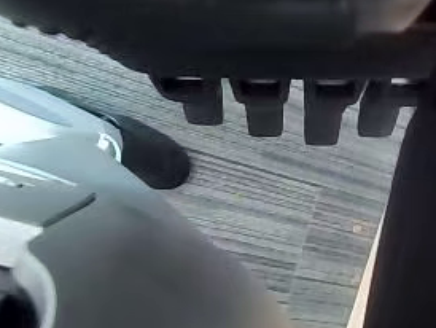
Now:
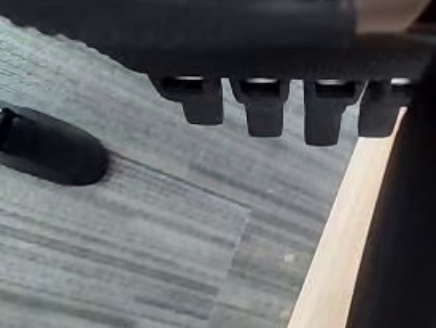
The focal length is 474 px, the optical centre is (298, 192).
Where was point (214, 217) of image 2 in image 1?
[288, 200]
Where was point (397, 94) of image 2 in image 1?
on the gripper
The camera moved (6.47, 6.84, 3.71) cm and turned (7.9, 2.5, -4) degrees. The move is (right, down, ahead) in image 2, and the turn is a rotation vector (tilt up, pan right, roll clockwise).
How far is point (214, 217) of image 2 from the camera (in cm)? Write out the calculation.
Same point in image 1: (288, 200)
Lens distortion: small
Corrected for the turn = (288, 200) rotated by (-7.9, -2.5, 4) degrees = (264, 265)
Shift in x = 264 - 214 = 50 px
Pixels from centre = 264 - 298 = -34 px
Depth = (focal length * move right - pixels from centre * move ahead) / shift = (474 * 6.47 - (-34) * 3.71) / 50 = (3066.78 - (-126.14)) / 50 = 3192.92 / 50 = 63.9 cm
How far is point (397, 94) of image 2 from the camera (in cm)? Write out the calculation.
Same point in image 1: it moves with the camera, so can't triangulate
Estimated depth ~ 11.2 cm
